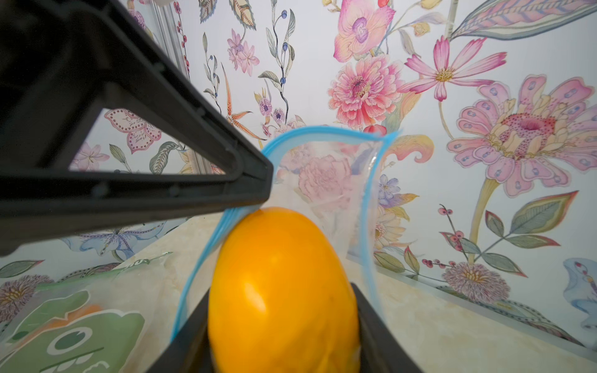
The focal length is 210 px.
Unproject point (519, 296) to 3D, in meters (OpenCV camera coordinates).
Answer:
(0.382, 0.185, 0.350)

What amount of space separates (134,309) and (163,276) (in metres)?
0.073

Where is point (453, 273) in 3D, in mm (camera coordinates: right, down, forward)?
(306, 168, 394)

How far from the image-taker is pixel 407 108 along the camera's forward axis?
12.87 inches

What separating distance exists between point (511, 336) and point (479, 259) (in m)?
0.107

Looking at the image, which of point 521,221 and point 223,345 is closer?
point 223,345

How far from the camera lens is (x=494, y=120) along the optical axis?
28.2 centimetres

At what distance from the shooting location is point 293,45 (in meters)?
0.378

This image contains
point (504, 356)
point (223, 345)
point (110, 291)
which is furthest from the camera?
point (110, 291)

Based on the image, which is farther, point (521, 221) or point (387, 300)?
point (387, 300)

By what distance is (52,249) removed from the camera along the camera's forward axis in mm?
445

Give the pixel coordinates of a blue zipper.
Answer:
(326, 181)

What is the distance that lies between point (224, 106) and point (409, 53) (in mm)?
409

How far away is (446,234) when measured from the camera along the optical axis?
0.373 meters

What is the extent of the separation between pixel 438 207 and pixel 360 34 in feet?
0.979

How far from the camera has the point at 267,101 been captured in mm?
458

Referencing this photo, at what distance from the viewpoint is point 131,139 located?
0.519 m

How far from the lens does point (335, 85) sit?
1.213 ft
